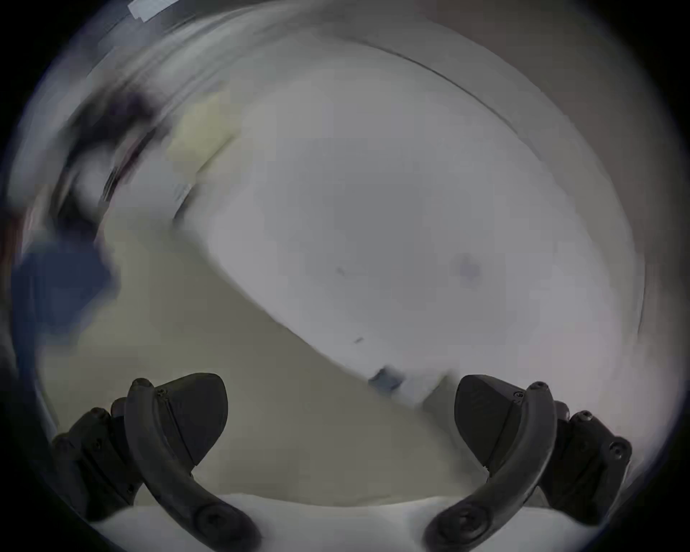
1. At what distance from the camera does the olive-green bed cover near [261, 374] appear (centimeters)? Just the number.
62.1
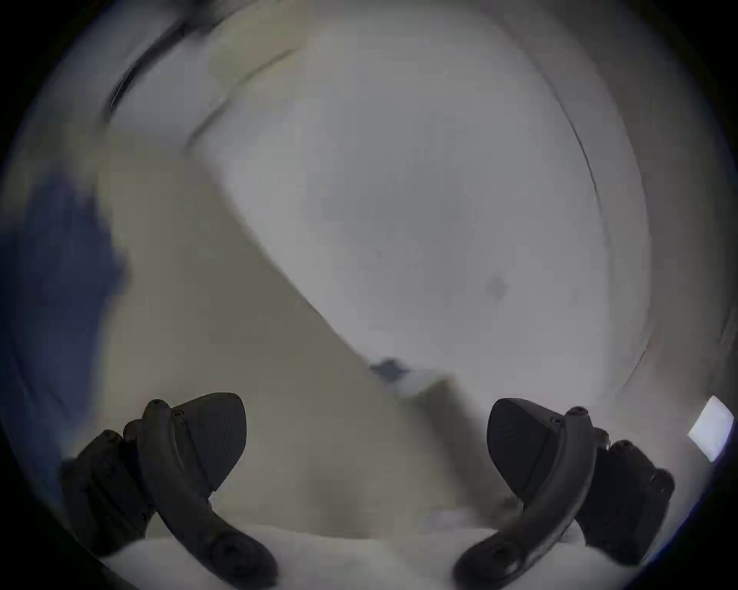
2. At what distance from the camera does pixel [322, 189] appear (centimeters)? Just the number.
103.2
